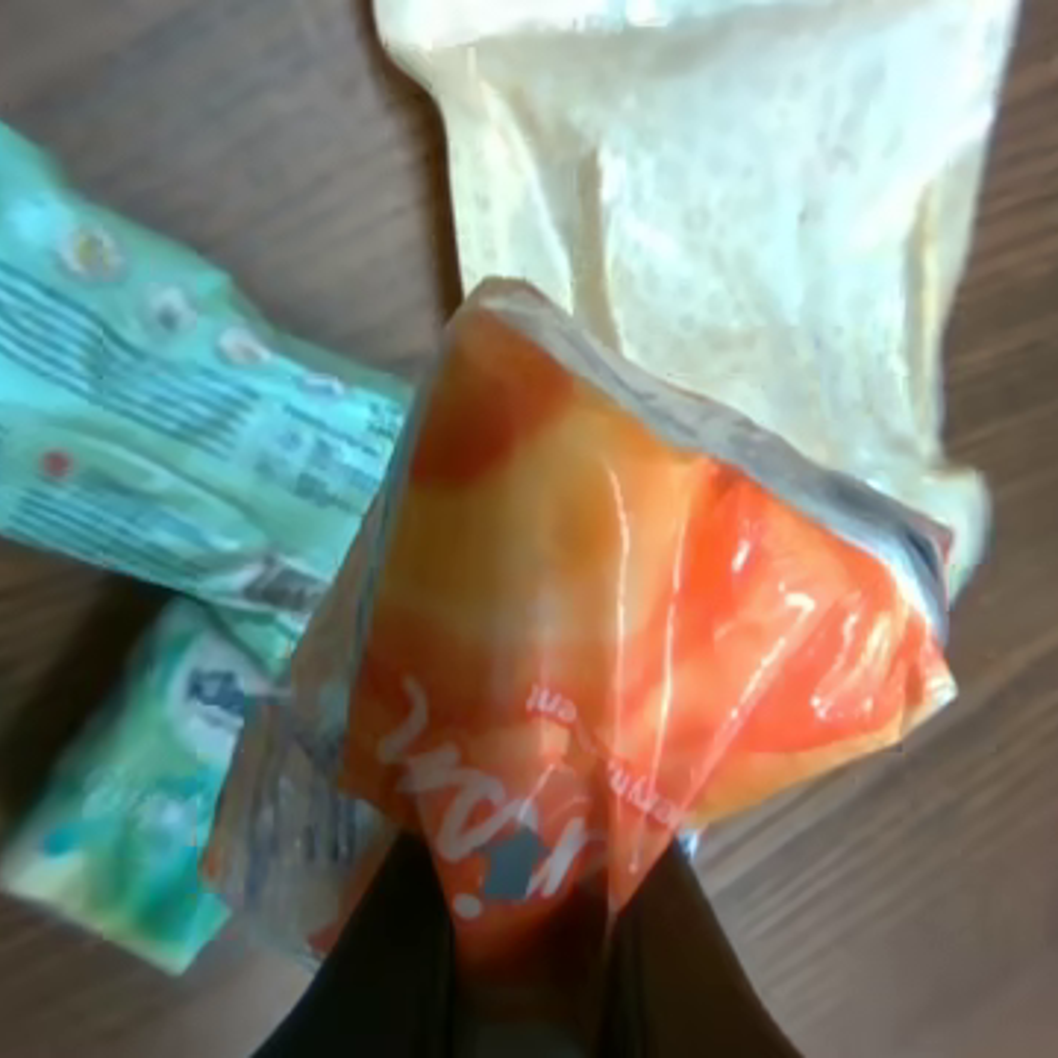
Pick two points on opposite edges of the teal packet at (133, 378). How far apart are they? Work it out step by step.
Physical span ≈ 6.7 cm
Opposite edges: (28, 541), (207, 265)
Span in the image = √((207 − 28)² + (541 − 265)²) = 329 px
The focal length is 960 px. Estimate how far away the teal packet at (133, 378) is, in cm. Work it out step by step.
Depth = focal length × physical span ÷ span in the image = 960 × 6.7 ÷ 329 = 19.6 cm
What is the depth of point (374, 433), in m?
0.21
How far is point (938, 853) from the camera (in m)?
0.30
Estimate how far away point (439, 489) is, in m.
0.08
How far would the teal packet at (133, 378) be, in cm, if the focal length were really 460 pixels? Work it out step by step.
Depth = focal length × physical span ÷ span in the image = 460 × 6.7 ÷ 329 = 9.4 cm
